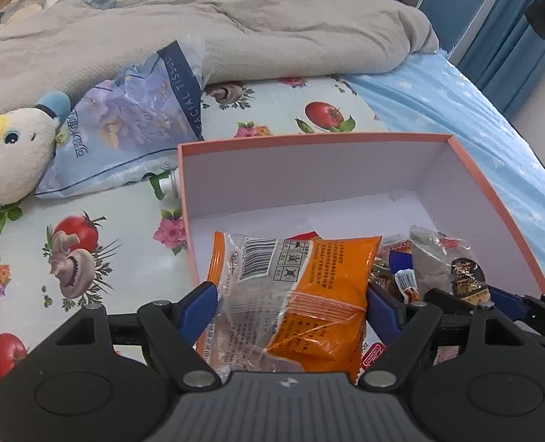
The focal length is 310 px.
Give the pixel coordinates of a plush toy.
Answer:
[8, 156]

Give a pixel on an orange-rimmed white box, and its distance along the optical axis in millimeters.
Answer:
[316, 172], 332 millimeters

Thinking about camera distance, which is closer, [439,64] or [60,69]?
[60,69]

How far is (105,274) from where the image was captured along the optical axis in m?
0.290

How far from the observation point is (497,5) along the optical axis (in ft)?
4.322

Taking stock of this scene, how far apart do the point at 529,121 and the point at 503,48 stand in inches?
22.43

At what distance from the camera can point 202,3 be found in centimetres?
55.4

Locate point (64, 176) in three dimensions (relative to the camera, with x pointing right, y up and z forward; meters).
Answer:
(-0.254, 0.052, 0.308)

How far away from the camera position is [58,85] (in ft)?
1.108

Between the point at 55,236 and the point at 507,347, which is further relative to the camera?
the point at 55,236

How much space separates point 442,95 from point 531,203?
343mm

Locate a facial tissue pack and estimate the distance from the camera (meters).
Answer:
(135,123), 0.328 meters

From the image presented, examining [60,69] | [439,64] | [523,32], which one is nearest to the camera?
[60,69]

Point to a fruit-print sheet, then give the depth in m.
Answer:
(98, 246), 0.304 m

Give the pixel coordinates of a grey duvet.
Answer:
(209, 33)

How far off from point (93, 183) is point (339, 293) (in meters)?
0.327

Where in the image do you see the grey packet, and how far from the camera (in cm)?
(443, 262), 18.9 cm

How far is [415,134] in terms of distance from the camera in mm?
320

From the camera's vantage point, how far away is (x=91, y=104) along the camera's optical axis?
308 millimetres

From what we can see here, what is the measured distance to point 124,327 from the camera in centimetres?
8.6

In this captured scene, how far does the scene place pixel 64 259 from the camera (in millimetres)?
287

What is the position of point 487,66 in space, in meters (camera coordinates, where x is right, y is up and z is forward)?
(1.575, 1.152, 1.637)

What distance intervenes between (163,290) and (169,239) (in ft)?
0.194
